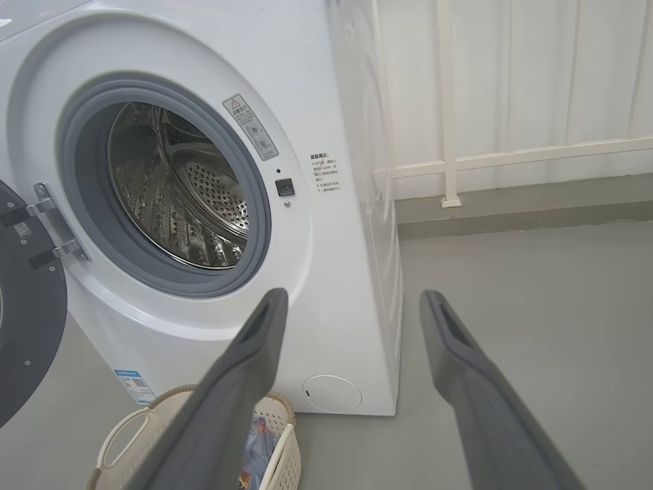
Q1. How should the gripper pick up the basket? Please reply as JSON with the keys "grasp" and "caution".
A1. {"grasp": "Close the fingers on the rim or the side handle and lift straight up slowly.", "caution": "Keep the basket level so the contents don't spill, and avoid squeezing the sides hard."}

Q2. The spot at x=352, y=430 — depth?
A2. Approx. 588 millimetres

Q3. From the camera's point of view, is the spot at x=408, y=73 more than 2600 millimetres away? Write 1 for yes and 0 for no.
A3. 0

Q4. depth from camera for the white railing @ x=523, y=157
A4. Approx. 1046 millimetres

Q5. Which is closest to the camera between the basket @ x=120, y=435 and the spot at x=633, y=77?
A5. The basket @ x=120, y=435

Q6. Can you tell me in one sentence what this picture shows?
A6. A white front-loading washing machine stands with its door open on a grey floor, with a laundry basket in front of it and two gripper fingers in the foreground.

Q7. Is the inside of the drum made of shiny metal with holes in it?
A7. Yes, the drum is shiny metal with small holes in it.

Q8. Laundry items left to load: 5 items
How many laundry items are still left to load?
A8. There are 5 items left to load.

